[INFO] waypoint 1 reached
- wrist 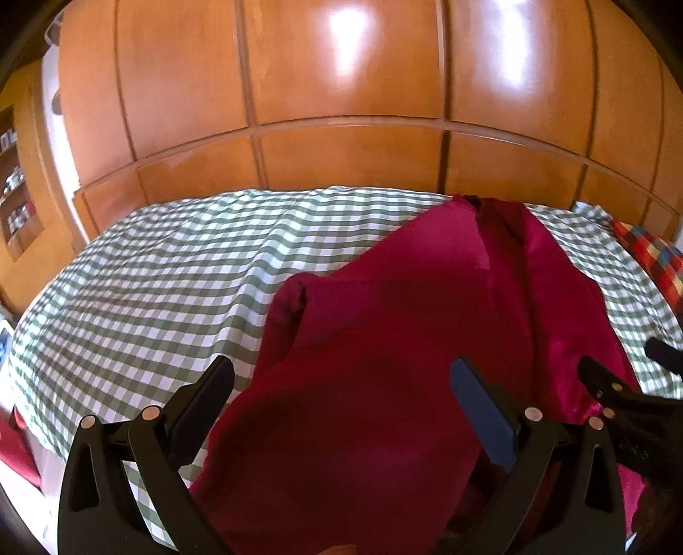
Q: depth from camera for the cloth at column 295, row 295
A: ~22.7 cm
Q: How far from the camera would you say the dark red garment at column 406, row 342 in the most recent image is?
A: ~17.7 cm
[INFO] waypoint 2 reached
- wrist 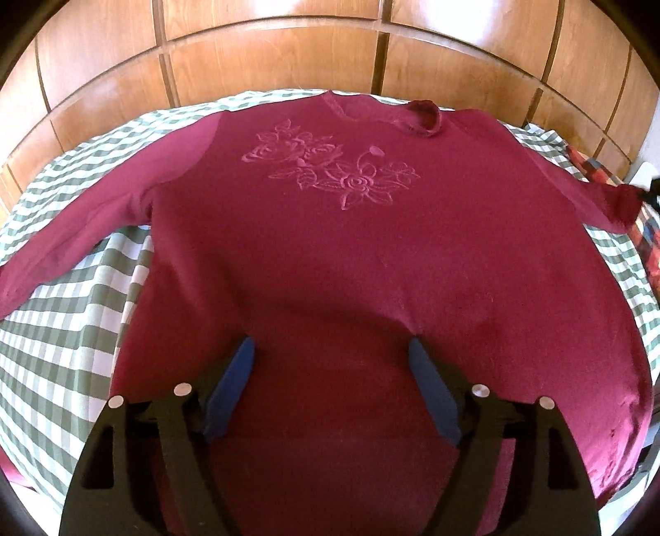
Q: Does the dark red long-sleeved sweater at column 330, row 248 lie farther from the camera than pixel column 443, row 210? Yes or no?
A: No
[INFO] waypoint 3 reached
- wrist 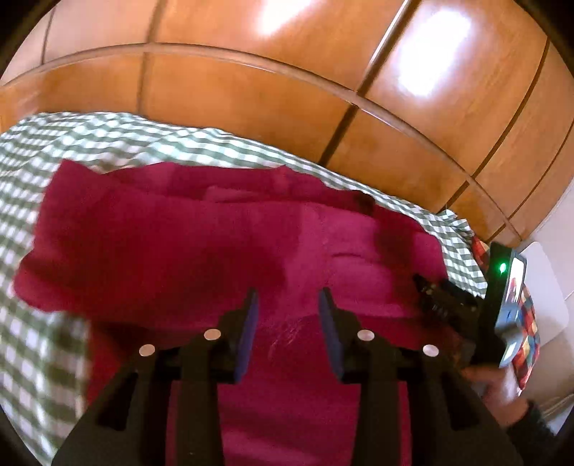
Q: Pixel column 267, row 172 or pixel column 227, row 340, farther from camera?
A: Pixel column 267, row 172
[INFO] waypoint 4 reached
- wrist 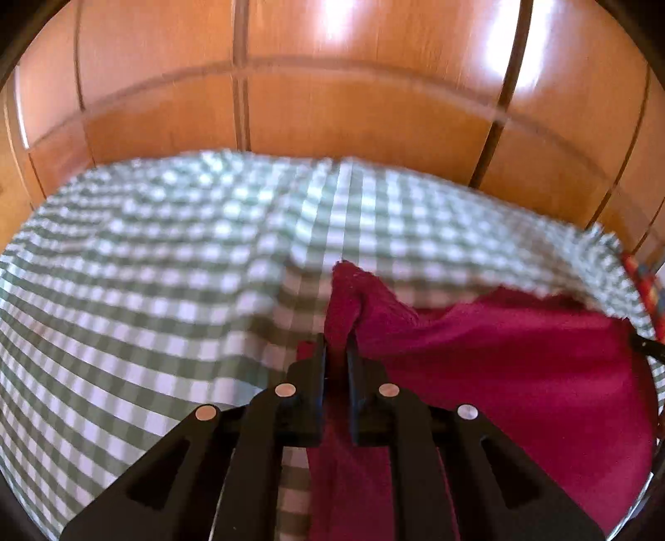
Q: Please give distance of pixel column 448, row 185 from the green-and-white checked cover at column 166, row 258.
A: ~35.2 cm
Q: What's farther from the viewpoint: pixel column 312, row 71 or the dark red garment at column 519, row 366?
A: Pixel column 312, row 71
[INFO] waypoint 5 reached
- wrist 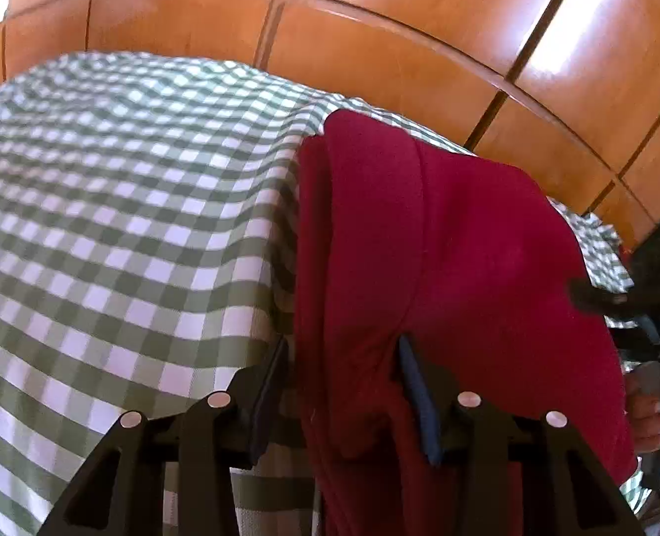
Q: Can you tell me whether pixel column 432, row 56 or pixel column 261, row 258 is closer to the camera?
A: Pixel column 261, row 258
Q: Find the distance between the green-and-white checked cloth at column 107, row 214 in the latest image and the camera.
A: ~16.0 cm
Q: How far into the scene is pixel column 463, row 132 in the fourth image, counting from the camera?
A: ~30.5 cm
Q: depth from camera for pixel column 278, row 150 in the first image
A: ~48.7 cm
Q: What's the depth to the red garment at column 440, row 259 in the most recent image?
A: ~14.6 cm
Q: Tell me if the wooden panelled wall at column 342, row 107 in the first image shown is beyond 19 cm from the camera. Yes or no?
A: Yes
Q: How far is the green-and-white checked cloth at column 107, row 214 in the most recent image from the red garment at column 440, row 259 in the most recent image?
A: ~20.4 cm
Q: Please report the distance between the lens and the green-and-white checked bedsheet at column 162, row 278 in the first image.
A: ~32.3 cm
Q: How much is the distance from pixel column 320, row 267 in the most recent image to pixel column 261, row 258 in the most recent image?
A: ~3.6 cm
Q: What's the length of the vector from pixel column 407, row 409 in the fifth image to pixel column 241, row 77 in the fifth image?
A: ~40.9 cm
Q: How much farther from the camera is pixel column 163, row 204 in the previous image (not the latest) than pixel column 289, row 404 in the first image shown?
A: 8.9 cm
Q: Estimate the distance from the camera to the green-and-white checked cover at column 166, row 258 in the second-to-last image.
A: ~19.6 cm
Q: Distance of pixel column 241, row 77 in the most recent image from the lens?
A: ~33.3 cm
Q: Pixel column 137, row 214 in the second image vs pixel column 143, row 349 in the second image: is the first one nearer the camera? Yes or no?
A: No
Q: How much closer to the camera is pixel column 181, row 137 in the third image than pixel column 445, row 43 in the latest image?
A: 6.3 cm
